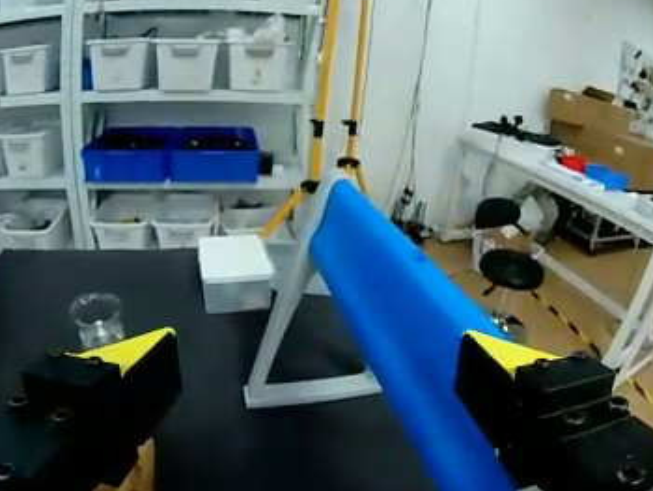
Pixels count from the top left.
From where the picture was taken, the surface at (13,295) is about 50cm away.
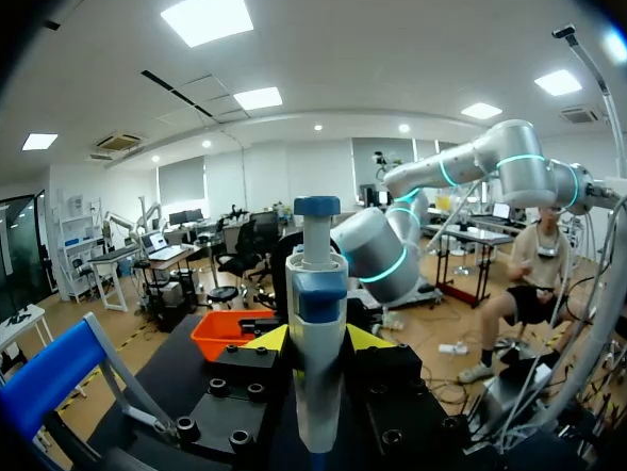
From where the picture was taken, the surface at (469,124) is about 339cm away.
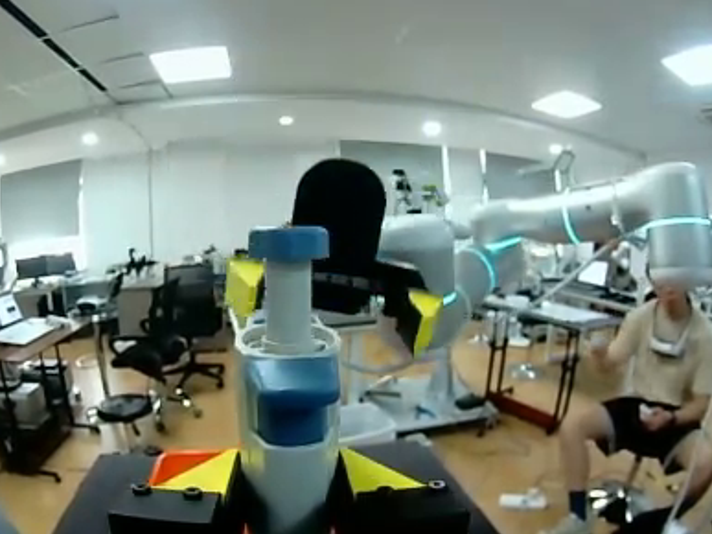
From where the picture was taken, the surface at (10,126) is about 271cm away.
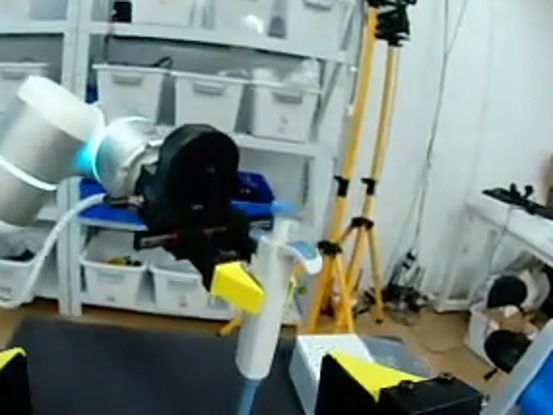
From where the picture was taken, the surface at (336,293) is about 231cm away.
